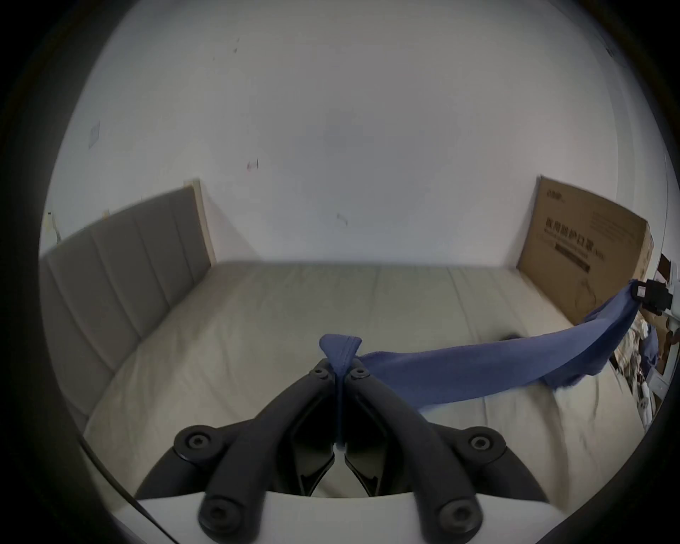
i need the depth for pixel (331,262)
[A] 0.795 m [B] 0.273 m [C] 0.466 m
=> A
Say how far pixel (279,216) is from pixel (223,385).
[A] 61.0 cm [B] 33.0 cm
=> A
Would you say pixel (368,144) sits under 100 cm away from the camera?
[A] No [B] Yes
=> B
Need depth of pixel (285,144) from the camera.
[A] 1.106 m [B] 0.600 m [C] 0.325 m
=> B
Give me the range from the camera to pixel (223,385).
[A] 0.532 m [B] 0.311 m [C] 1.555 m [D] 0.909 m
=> B
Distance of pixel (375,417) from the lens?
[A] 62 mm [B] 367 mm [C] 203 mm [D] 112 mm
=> A
